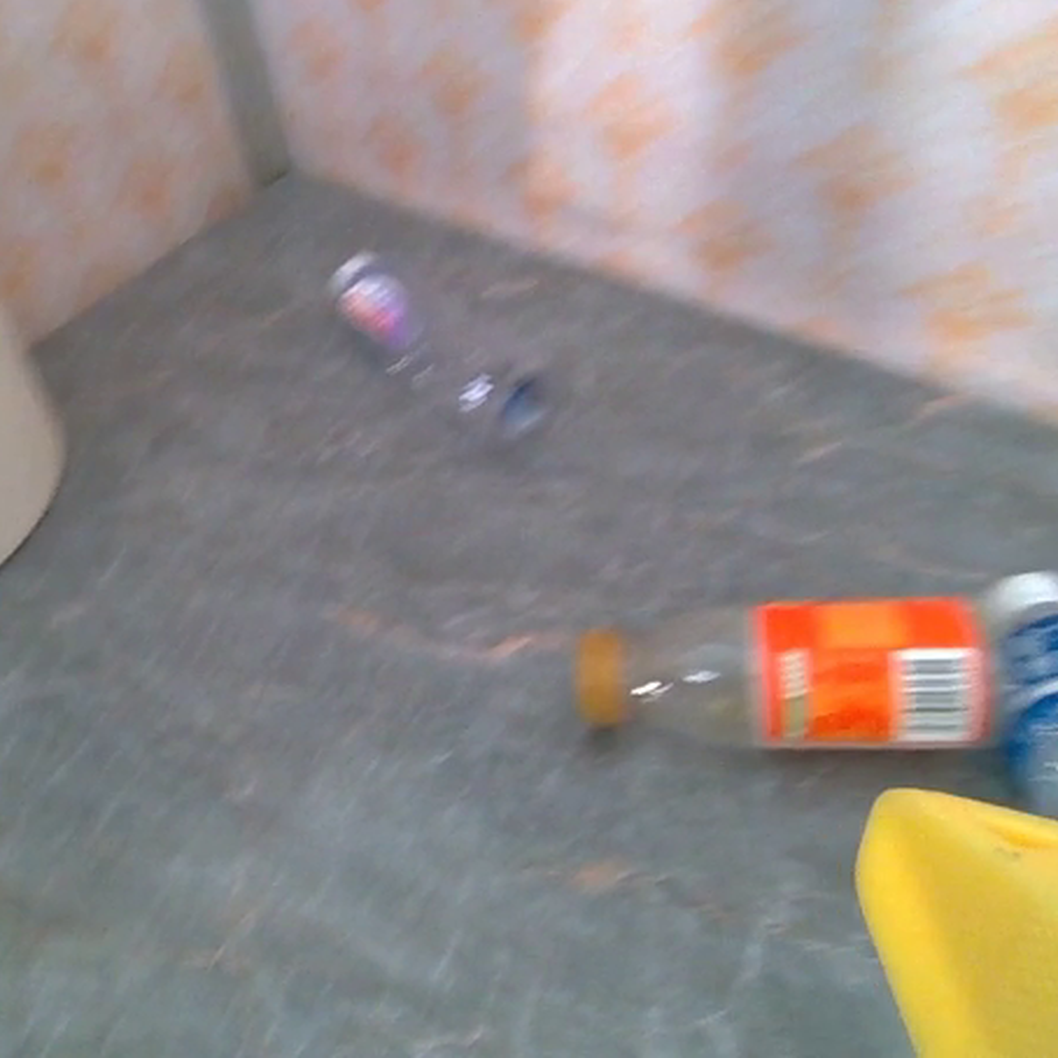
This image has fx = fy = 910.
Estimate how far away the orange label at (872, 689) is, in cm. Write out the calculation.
Actual size ≈ 5.3 cm
Edges: (870, 603), (874, 745)
Size in pixels = √((874 − 870)² + (745 − 603)²) = 142 px
Distance from the camera = focal length × actual size ÷ size in pixels = 910 × 5.3 ÷ 142 = 34.0 cm
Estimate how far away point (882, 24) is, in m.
0.433
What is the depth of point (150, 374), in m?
0.632
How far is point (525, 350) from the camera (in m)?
0.582
